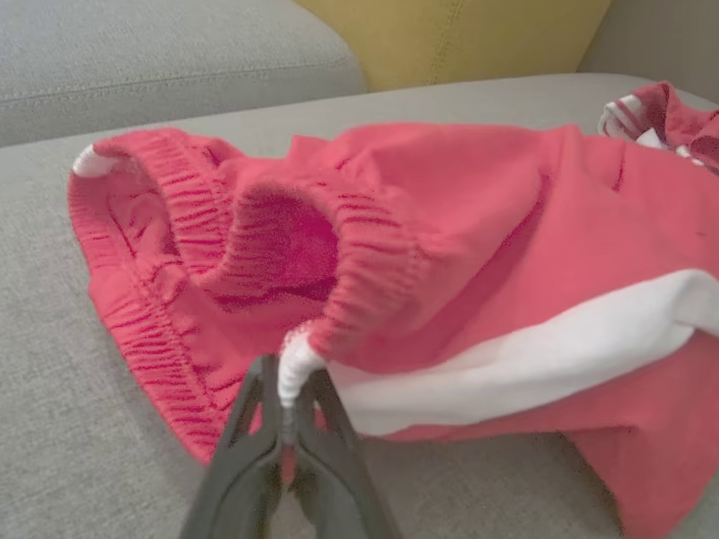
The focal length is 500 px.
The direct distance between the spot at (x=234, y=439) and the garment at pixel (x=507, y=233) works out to 4.0 inches.
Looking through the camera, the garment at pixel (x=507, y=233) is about 5.9 inches away.
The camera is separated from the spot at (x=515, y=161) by 7.2 inches.
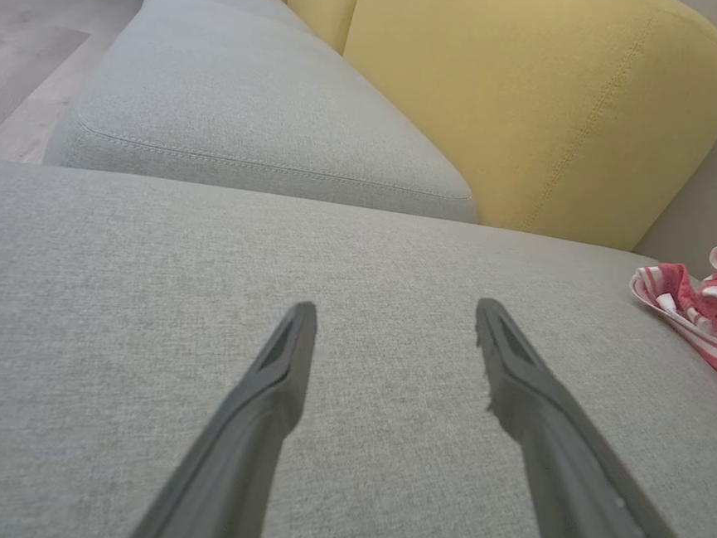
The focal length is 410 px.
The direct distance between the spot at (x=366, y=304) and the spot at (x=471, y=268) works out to 4.6 inches.
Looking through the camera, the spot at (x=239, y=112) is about 20.2 inches away.
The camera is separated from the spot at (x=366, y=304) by 9.2 inches.
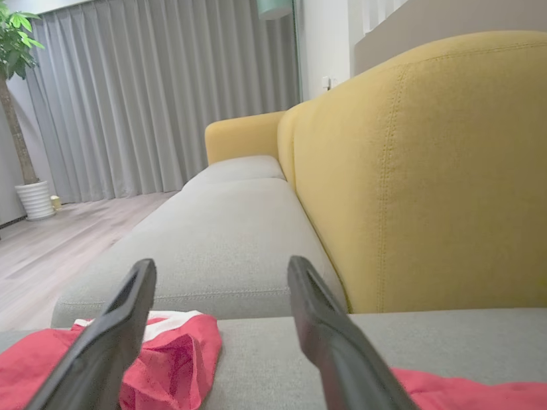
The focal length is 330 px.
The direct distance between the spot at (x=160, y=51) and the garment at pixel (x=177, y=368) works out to 150.0 inches.
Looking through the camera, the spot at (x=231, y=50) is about 138.2 inches away.
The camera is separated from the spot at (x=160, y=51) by 136.1 inches.
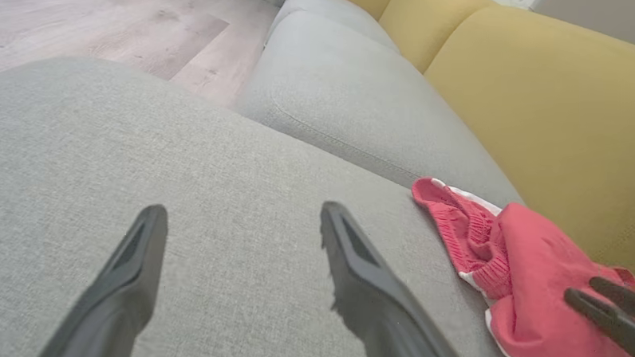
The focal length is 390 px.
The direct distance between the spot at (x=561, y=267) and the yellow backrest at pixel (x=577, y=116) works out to 26.3 inches.
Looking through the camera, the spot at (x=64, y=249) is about 7.4 inches away.
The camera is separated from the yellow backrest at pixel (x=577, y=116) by 33.9 inches.
